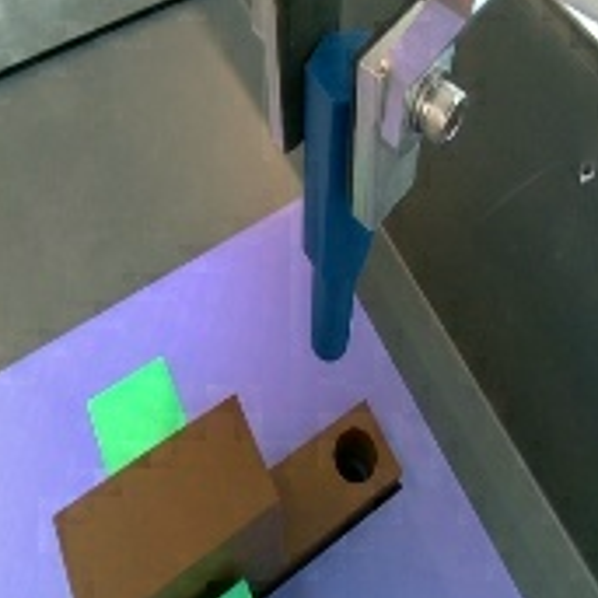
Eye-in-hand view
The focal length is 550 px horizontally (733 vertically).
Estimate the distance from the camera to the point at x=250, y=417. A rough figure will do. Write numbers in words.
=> Two hundred fifty-seven millimetres
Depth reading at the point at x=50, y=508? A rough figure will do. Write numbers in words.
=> Two hundred forty millimetres
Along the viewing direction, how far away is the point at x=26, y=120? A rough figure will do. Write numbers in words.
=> Four hundred three millimetres
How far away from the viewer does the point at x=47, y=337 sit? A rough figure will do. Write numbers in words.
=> Three hundred thirty-two millimetres
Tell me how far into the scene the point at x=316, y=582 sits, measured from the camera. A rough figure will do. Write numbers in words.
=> Two hundred twenty-nine millimetres
